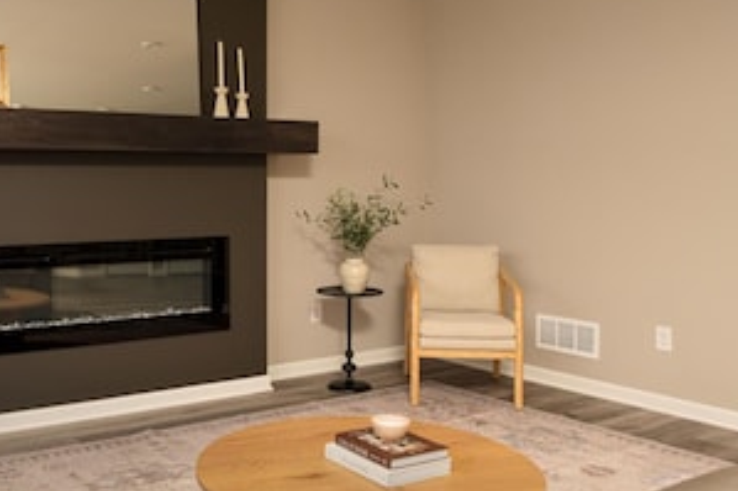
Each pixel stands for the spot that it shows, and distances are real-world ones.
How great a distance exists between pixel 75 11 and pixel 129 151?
76 centimetres

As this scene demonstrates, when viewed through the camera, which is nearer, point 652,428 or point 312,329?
point 652,428

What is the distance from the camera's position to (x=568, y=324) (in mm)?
5068

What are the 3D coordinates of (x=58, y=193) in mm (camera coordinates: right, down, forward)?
(-1559, -258, 3902)

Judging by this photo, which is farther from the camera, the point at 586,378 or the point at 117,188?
the point at 586,378

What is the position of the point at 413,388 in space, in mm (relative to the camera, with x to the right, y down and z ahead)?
(207, 766, 4593)

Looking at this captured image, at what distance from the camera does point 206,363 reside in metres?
4.49

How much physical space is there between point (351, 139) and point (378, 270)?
884mm

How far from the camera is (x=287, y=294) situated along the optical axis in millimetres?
5080

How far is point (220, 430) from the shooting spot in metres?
3.92

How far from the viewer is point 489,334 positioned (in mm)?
4560

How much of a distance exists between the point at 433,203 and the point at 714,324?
1.93 metres

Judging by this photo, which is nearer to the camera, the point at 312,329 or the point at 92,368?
the point at 92,368

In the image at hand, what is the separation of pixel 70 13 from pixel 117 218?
1.07 metres

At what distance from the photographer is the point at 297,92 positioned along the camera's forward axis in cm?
508

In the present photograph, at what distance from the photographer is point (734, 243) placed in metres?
4.42

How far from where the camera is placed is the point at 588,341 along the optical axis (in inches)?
196

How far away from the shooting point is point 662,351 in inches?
185

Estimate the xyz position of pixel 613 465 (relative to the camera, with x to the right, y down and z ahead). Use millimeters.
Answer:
(971, 903, 3712)

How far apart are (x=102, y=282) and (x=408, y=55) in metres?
2.71

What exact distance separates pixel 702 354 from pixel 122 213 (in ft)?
9.89
